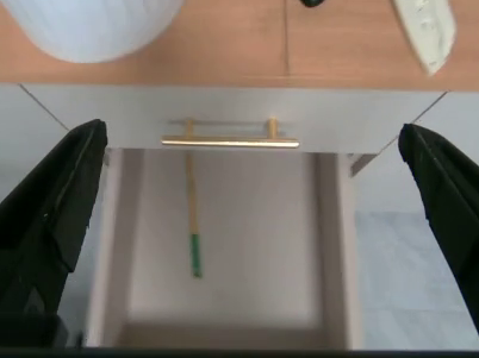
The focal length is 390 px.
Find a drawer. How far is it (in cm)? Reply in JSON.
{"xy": [272, 299], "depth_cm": 64.0}
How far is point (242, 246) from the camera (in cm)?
66.5
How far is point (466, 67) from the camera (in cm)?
32.7
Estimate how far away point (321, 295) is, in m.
0.637
